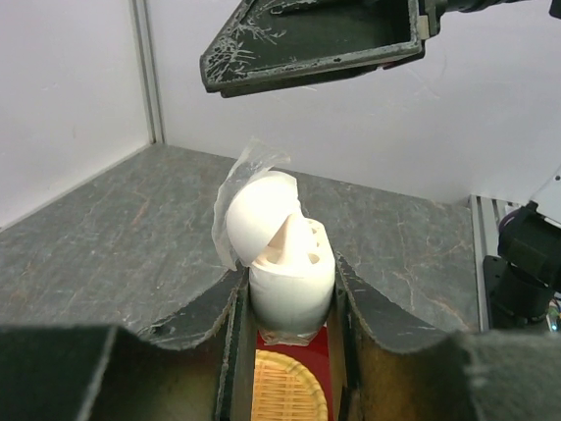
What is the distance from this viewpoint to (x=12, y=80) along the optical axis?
0.61m

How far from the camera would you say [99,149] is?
2.635ft

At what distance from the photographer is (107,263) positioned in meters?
0.56

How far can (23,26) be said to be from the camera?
0.60 m

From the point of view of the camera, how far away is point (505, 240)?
439 millimetres

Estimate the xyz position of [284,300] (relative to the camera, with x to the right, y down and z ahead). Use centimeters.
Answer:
(0.1, 2.4, 10.2)

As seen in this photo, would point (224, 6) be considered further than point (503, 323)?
Yes

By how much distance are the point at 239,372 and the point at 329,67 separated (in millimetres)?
109

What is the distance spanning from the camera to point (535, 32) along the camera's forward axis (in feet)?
1.91

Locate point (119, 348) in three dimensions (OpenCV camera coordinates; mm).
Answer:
(-14, 12, 34)

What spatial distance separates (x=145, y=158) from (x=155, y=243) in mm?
312

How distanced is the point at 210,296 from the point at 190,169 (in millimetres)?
734

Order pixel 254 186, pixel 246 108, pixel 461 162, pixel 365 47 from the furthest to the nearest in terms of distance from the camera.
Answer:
pixel 246 108, pixel 461 162, pixel 365 47, pixel 254 186

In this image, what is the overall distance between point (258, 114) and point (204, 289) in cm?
44.1

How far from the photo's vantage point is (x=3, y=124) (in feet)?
2.01

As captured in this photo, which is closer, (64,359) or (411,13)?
(64,359)

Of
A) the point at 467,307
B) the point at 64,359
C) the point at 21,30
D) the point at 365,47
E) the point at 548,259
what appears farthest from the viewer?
the point at 21,30

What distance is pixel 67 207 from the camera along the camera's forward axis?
0.67 m

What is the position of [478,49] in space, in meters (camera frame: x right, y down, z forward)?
(0.330, -0.269, 0.620)

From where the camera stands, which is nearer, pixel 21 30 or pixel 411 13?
pixel 411 13

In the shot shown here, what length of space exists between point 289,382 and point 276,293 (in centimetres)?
31.8

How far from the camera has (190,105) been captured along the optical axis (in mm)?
878

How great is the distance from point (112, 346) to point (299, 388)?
0.38m
